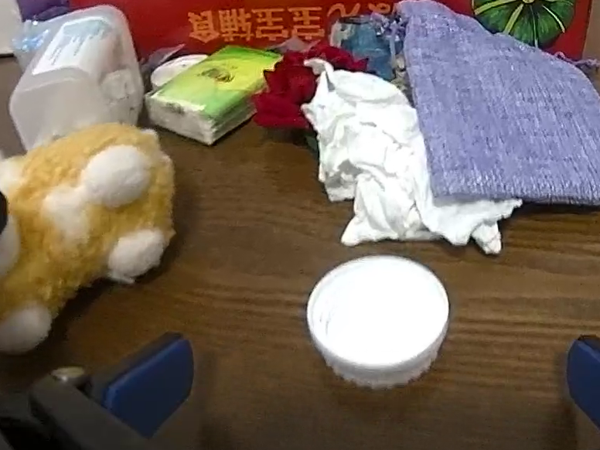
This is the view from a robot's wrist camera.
Stitching this image onto the right end of a panorama, would the purple cloth located at (510, 122) sit nearer the stitch line than the far edge? Return JSON.
=> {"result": "no"}
Want the purple cloth located at (510, 122) farther from the image centre? Push it from which side, right or left? Return JSON.
=> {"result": "left"}
